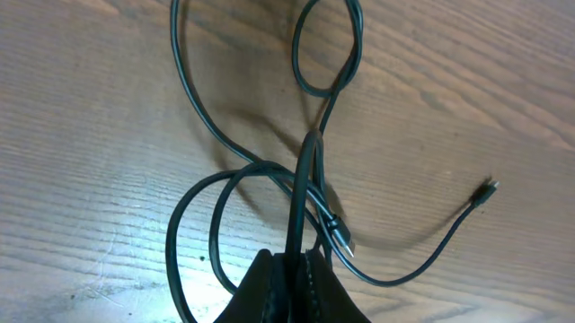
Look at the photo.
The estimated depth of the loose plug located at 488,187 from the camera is 28 cm.
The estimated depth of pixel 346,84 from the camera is 24 cm.
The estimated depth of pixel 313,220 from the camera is 23 cm.
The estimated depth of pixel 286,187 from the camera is 23 cm.
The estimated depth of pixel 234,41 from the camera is 21 cm.
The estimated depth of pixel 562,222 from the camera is 31 cm.
